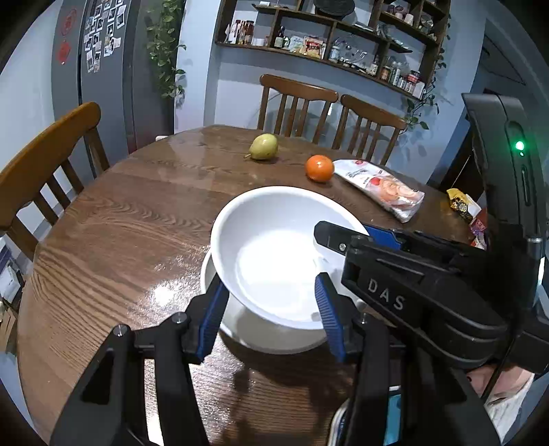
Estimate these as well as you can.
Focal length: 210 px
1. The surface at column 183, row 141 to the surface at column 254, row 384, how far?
51.8 centimeters.
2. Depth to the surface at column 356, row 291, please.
8.9 centimeters.
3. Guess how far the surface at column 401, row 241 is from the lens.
13.4 centimeters.
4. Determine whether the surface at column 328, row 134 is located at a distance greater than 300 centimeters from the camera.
No.
